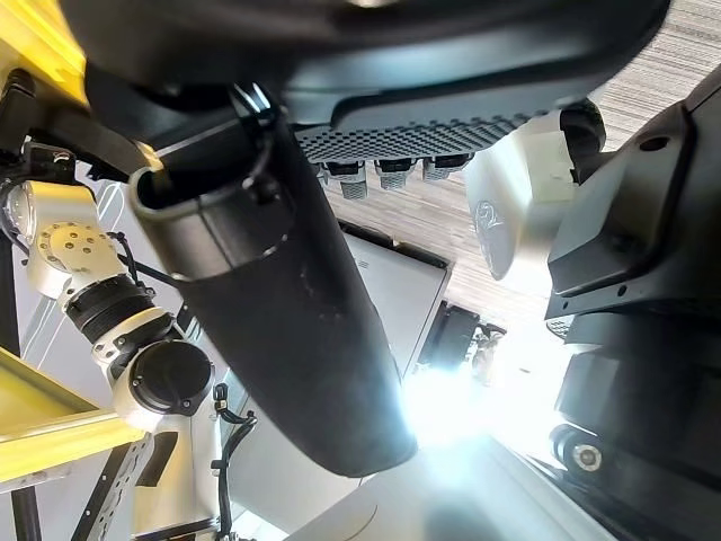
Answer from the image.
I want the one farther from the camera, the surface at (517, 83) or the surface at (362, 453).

surface at (362, 453)

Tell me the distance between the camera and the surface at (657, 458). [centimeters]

9.0

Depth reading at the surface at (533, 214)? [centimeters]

19.8

